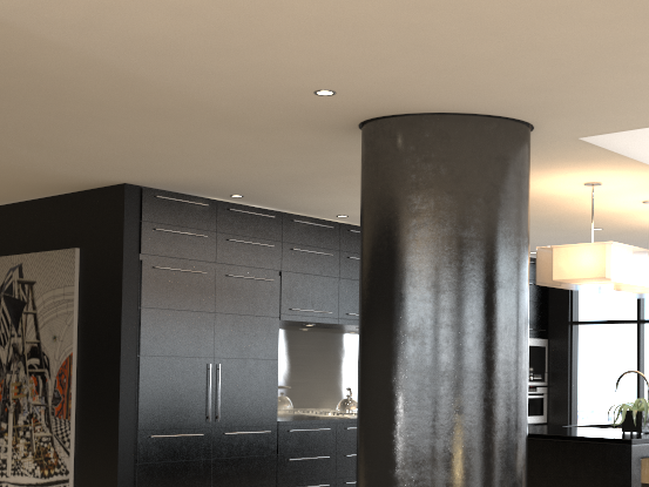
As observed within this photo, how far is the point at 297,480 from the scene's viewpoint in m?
8.35

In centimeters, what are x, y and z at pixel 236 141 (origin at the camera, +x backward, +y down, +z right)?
(-597, -58, -50)

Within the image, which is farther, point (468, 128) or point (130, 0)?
point (468, 128)

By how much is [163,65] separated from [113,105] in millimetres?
770

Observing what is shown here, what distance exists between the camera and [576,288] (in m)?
7.35

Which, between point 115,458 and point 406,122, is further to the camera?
point 115,458

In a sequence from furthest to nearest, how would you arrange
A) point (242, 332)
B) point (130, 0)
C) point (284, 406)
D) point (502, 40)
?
point (284, 406), point (242, 332), point (502, 40), point (130, 0)

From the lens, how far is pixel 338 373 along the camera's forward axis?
9.88 m

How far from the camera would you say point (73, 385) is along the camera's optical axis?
24.4ft

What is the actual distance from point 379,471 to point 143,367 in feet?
8.72

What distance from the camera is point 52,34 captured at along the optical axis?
4146mm

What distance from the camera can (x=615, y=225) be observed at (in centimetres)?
899

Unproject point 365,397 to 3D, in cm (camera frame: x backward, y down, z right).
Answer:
(-525, 79, 21)

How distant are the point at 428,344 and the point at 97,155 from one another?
8.29 feet

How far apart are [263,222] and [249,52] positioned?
4000 millimetres

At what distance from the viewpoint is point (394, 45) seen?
4215 millimetres

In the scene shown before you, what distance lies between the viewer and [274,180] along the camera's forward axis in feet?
23.4

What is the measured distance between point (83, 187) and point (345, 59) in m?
3.63

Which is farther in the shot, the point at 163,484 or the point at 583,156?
the point at 163,484

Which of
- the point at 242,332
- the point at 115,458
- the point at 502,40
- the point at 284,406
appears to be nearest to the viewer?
the point at 502,40

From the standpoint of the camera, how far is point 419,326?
16.9 ft

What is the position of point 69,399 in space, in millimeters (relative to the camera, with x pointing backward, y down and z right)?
(-7447, 1135, -1853)

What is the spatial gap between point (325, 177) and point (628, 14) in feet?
11.1
